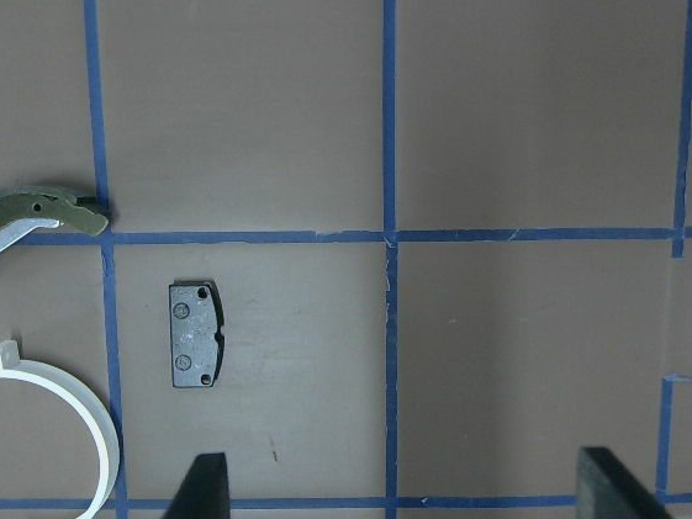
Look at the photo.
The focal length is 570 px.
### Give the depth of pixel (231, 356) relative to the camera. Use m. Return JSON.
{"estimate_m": 0.495}

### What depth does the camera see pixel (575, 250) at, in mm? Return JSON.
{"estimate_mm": 480}

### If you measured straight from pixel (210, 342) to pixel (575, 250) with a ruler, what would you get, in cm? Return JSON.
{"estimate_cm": 31.7}

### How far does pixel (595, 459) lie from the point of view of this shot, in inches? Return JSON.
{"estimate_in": 5.3}

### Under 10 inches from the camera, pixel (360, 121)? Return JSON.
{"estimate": false}

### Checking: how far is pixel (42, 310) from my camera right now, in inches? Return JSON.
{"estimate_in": 19.4}

